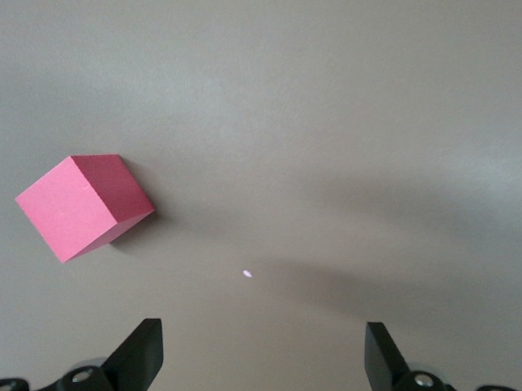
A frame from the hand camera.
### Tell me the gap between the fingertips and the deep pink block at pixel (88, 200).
17.5 cm

